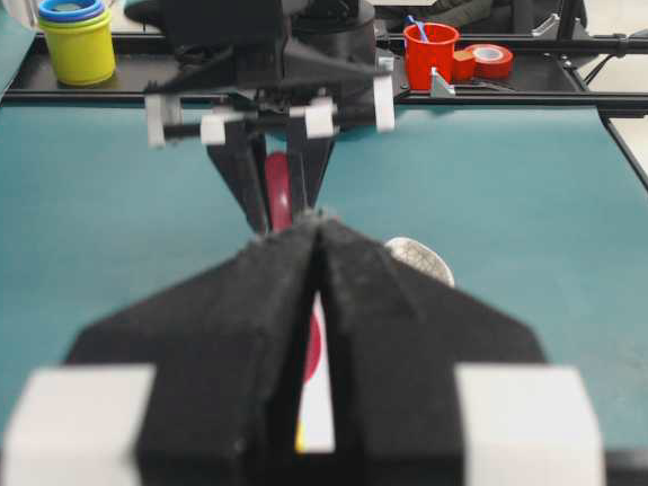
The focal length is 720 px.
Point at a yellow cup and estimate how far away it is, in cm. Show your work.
Position in the image: (77, 37)
Edges: (75, 23), (85, 84)
Apparent span = sqrt((85 - 75)^2 + (84 - 23)^2) = 62 px
True span ≈ 7.2 cm
Depth = focal length * true span / apparent span = 720 * 7.2 / 62 = 83.6 cm
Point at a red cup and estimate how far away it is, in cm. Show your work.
Position in the image: (431, 54)
Edges: (404, 57), (453, 55)
Apparent span = sqrt((453 - 404)^2 + (57 - 55)^2) = 49 px
True span ≈ 5.7 cm
Depth = focal length * true span / apparent span = 720 * 5.7 / 49 = 83.8 cm
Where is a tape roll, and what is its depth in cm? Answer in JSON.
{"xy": [491, 58], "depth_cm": 89.6}
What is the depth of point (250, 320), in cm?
7.1
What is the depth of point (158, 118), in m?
0.42
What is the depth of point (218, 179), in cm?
69.0
